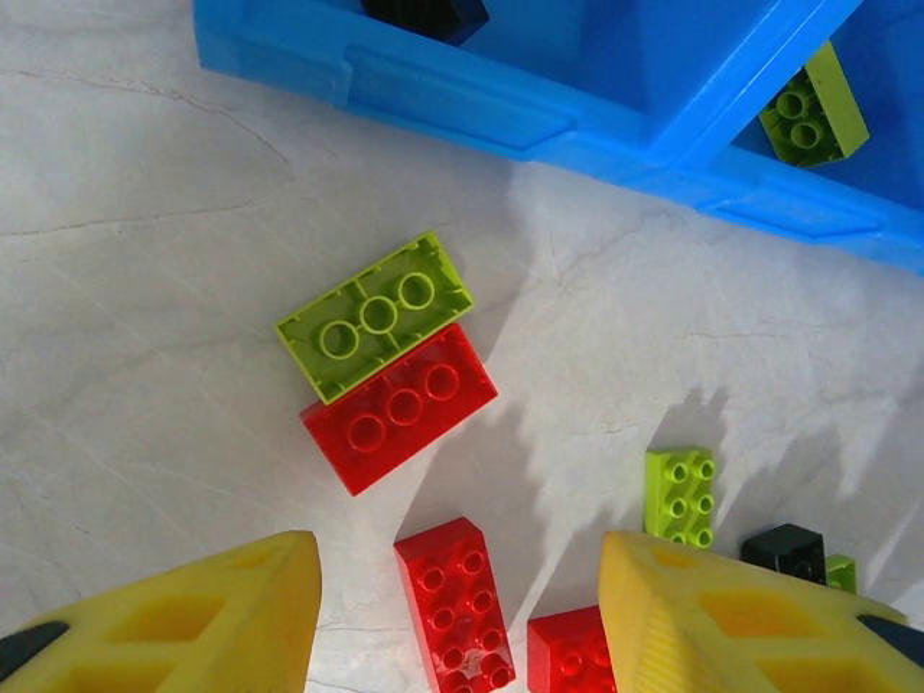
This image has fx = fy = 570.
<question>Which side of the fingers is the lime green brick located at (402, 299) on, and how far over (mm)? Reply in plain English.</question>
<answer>Seen from the wrist camera, the lime green brick located at (402, 299) is offset from the fingertips by 18 millimeters left.</answer>
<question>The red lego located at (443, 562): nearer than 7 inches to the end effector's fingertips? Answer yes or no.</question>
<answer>yes</answer>
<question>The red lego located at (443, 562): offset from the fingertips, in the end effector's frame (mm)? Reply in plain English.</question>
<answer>Using the gripper's own axes, the move from the fingertips to the red lego located at (443, 562) is 4 millimeters left, 91 millimeters down and 85 millimeters forward.</answer>
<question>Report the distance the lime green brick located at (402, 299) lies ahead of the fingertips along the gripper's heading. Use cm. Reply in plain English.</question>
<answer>The approach depth from the fingertips to the lime green brick located at (402, 299) is about 11.7 centimeters.</answer>
